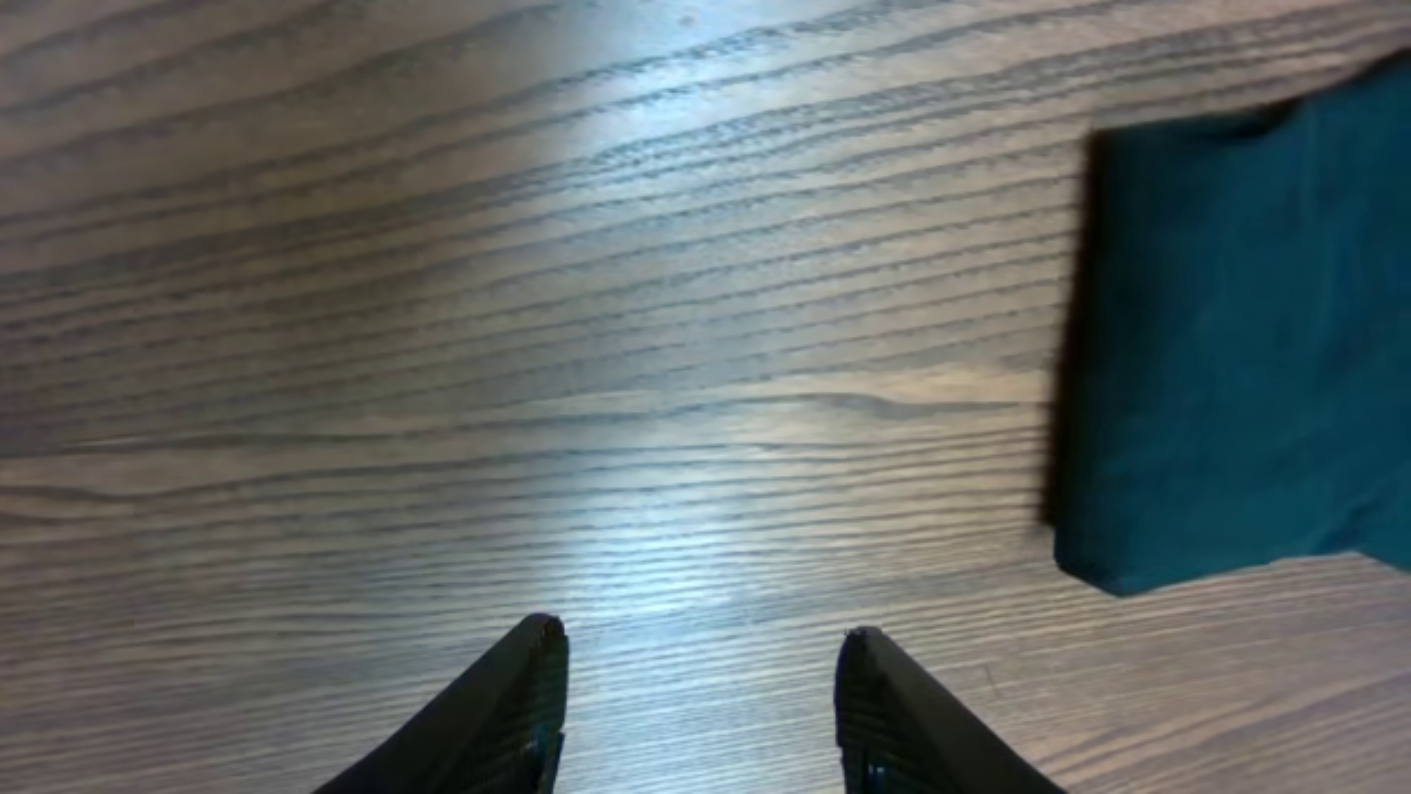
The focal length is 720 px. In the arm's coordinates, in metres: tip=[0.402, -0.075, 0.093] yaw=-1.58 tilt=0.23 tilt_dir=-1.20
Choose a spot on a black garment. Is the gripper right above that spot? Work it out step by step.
Black garment: at (1246, 331)
Where the gripper would land: (624, 390)
Error right in the image ≈ 0.174 m
Error up in the image ≈ 0.013 m
Image right, in the arm's axes = (cos(yaw), sin(yaw)) = (cos(-1.58), sin(-1.58)) = (-0.009, -1.000)
Image up, in the arm's axes = (-sin(yaw), cos(yaw)) = (1.000, -0.009)
Move = error right · image right + error up · image up = 0.174 · (-0.009, -1.000) + 0.013 · (1.000, -0.009) = (0.011, -0.174) m
Target = tip + move = (0.402, -0.075) + (0.011, -0.174) = (0.413, -0.249) m
Length of the move = √(0.011² + (-0.174)²) = 0.174 m
Lined up (within 0.02 m)? 0.174 ≥ 0.02, so no
